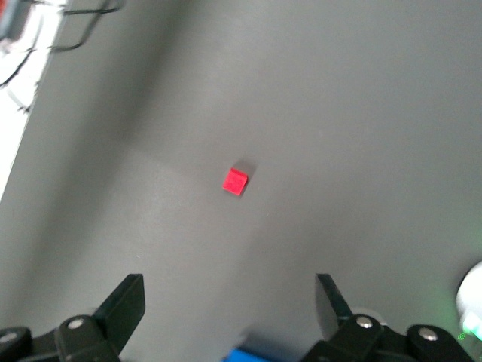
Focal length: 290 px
how wide would u say the red cube located at (236, 179) is
(Unit: mm) Leave out the unit.

40

So how far away from us is the red cube located at (236, 179) in this picture (mm)? Leave out the unit.

567

